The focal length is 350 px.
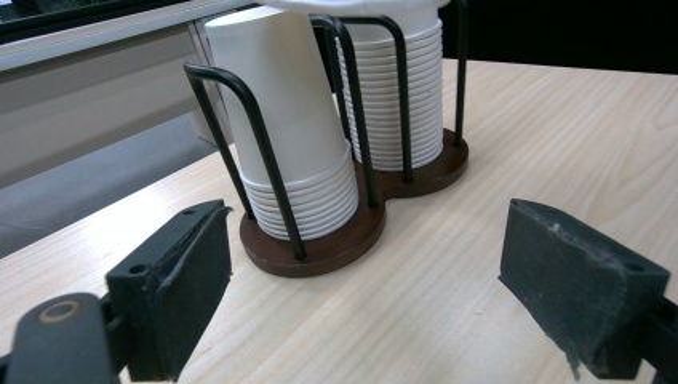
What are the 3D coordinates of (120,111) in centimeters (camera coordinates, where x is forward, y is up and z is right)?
(129.6, 30.6, -82.2)

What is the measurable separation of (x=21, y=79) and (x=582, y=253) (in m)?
1.52

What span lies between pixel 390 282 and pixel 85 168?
2253 millimetres

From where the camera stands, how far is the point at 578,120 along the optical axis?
316mm

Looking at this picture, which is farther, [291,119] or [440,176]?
[440,176]

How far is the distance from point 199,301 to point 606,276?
8.4 centimetres

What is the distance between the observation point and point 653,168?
245mm

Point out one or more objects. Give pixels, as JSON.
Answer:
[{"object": "wire cup holder", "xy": [320, 247]}]

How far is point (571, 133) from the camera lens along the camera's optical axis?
0.983ft

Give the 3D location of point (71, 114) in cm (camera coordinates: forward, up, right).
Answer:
(120.8, 27.4, -94.2)

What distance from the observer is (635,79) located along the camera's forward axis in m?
0.36

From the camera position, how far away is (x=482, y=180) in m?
0.27

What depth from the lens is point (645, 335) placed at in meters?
0.06

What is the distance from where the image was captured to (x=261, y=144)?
0.546 ft

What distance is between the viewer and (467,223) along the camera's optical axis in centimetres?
23.1

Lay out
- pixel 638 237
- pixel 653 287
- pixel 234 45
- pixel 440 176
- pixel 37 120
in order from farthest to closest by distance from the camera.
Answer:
1. pixel 37 120
2. pixel 440 176
3. pixel 638 237
4. pixel 234 45
5. pixel 653 287

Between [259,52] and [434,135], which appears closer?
[259,52]
